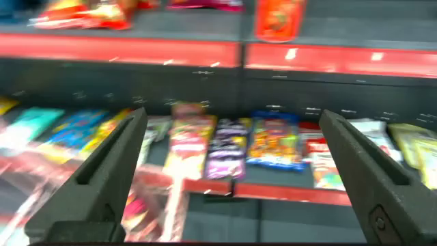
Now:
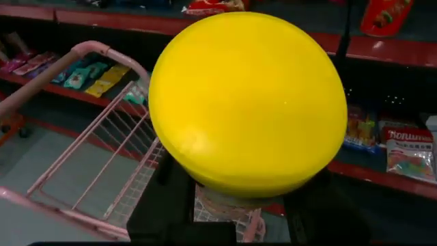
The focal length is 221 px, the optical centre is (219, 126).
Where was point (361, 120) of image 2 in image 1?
[283, 136]
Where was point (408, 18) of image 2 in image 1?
[303, 23]
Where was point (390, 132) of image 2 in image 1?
[310, 145]
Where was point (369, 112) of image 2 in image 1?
[291, 126]
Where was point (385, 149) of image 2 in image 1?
[309, 163]
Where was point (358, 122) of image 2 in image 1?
[279, 139]
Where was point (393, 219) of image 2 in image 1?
[330, 228]
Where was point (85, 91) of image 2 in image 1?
out of view
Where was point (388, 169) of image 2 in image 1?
[316, 185]
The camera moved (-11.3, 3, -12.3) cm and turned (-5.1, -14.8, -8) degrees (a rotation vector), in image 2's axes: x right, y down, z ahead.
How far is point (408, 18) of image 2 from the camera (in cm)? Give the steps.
Match in image 1: (303, 23)
Lens distortion: small
With the camera's turn undone = (303, 23) rotated by (5.1, 14.8, 8) degrees = (403, -2)
Disparity in y = -2 − 18 = -20 px
Pixels from centre = -2 − 126 = -128 px
Depth = (focal length × move down − pixels from centre × move ahead) ÷ disparity = (221 × 3 − (-128) × (-12.3)) ÷ (-20) = (663 − 1574.4) ÷ (-20) = -911.4 ÷ (-20) = 45.6 cm
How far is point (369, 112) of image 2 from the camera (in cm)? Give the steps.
Match in image 1: (291, 126)
Lens distortion: small
With the camera's turn undone = (291, 126) rotated by (5.1, 14.8, 8) degrees = (362, 121)
Disparity in y = 121 − 112 = 9 px, too small to triangulate
Depth by eye ≈ 77.9 cm
